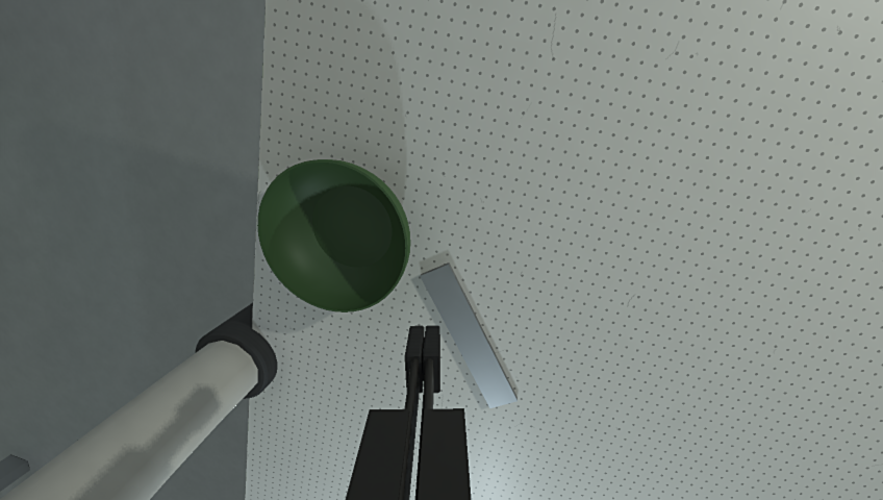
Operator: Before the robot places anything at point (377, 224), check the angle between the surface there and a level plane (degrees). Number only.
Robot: 0
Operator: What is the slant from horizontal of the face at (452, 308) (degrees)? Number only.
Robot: 0
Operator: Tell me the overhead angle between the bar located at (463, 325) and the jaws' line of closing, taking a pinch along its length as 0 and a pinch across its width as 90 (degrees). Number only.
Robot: 64
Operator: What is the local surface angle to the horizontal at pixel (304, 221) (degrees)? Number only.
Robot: 36
